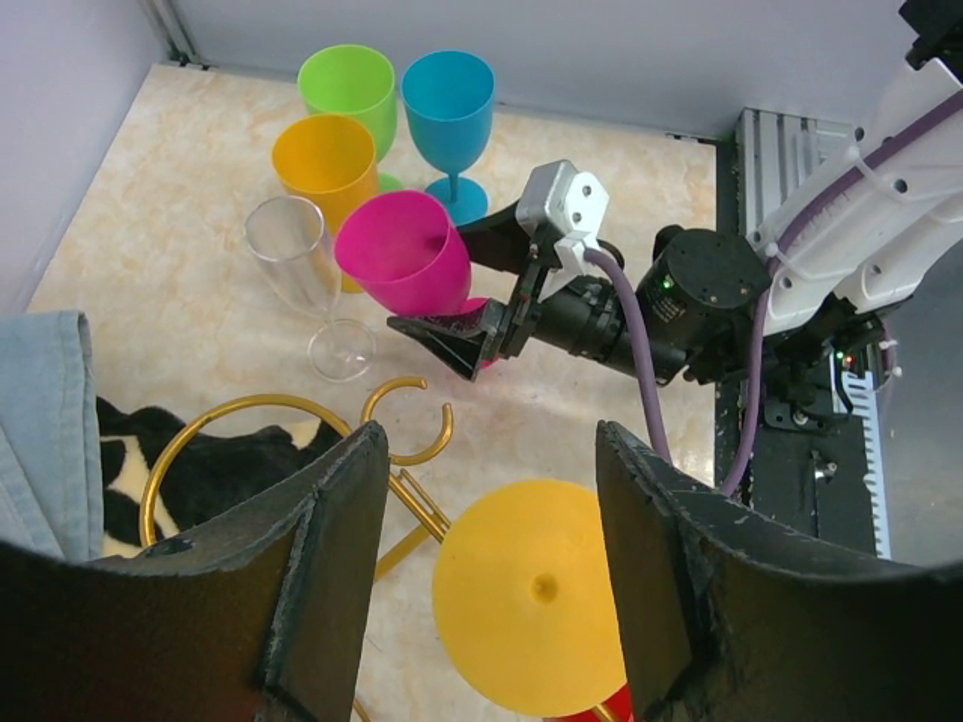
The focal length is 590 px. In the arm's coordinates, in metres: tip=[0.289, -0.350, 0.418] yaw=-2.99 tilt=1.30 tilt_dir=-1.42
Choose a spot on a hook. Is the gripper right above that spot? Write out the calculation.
Hook: at (440, 444)
Where the gripper would land: (497, 490)
Gap right in the image ≈ -0.021 m
Gap up in the image ≈ 0.017 m
Image right, in the arm's axes = (cos(yaw), sin(yaw)) = (cos(-2.99), sin(-2.99)) = (-0.989, -0.151)
Image up, in the arm's axes = (-sin(yaw), cos(yaw)) = (0.151, -0.989)
Move = gap right × image right + gap up × image up = -0.021 × (-0.989, -0.151) + 0.017 × (0.151, -0.989) = (0.023, -0.014) m
Goal = tip + move = (0.289, -0.350) + (0.023, -0.014) = (0.312, -0.364) m
Distance to move = √(0.023² + (-0.014)²) = 0.027 m
Lined up (within 0.02 m)? 0.027 ≥ 0.02, so no
